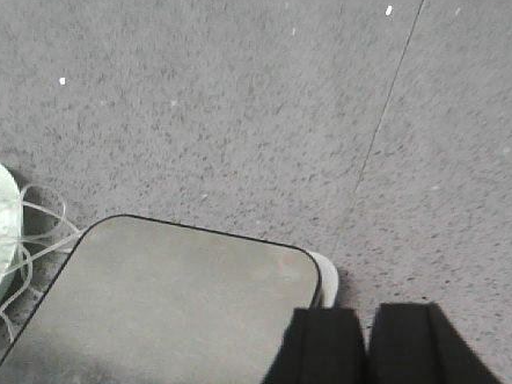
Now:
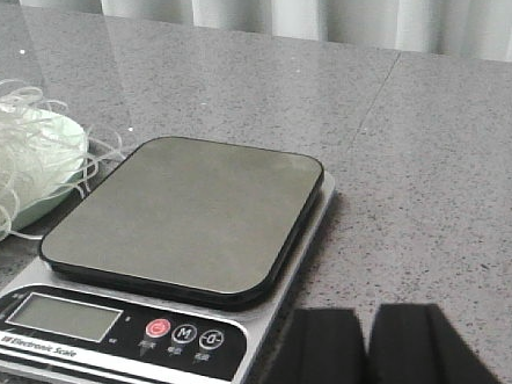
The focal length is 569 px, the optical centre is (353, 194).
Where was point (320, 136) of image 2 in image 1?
[321, 160]
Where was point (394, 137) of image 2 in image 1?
[417, 159]
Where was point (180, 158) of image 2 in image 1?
[132, 263]
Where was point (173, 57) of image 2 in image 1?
[134, 12]
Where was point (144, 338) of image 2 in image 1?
out of view
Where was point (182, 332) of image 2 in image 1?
out of view
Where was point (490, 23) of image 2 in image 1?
out of view
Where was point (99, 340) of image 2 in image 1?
out of view
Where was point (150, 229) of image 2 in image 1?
out of view
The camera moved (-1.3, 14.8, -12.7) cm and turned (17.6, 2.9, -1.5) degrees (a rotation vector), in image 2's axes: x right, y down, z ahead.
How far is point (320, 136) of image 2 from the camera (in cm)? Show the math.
Match in image 1: (321, 160)
Lens distortion: small
Corrected for the turn = (321, 160) rotated by (-17.6, -2.9, 1.5) degrees = (289, 337)
Parallax in y = 337 − 136 = 201 px
Pixels from centre = 337 − 194 = 143 px
Depth = (focal length × move down − pixels from centre × move ahead) / parallax = (569 × 14.8 − 143 × (-12.7)) / 201 = (8421.2 − (-1816.1)) / 201 = 10237.3 / 201 = 50.9 cm
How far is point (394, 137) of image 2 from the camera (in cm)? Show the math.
Match in image 1: (417, 159)
Lens distortion: small
Corrected for the turn = (417, 159) rotated by (-17.6, -2.9, 1.5) degrees = (388, 338)
Parallax in y = 338 − 137 = 201 px
Pixels from centre = 338 − 194 = 144 px
Depth = (focal length × move down − pixels from centre × move ahead) / parallax = (569 × 14.8 − 144 × (-12.7)) / 201 = (8421.2 − (-1828.8)) / 201 = 10250 / 201 = 51.0 cm
